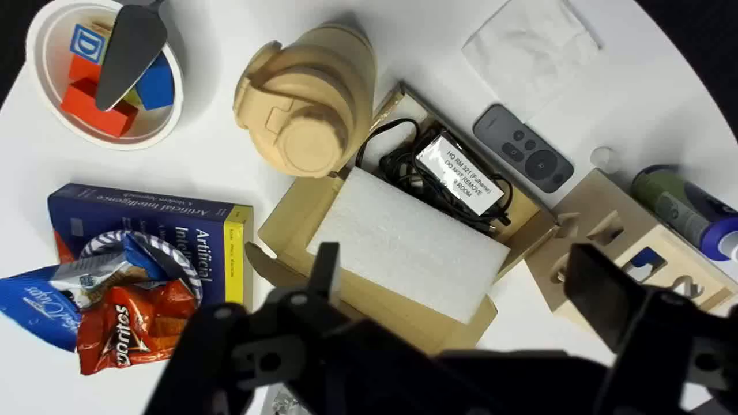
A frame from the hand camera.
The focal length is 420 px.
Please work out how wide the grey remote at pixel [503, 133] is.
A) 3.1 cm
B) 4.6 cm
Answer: B
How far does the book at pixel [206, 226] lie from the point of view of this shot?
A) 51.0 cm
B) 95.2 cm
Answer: A
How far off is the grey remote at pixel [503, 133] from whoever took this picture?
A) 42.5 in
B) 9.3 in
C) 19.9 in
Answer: C
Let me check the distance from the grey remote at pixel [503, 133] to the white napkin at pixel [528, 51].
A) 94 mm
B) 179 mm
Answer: A
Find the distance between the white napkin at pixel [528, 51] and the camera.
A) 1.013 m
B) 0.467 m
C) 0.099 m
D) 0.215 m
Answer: B
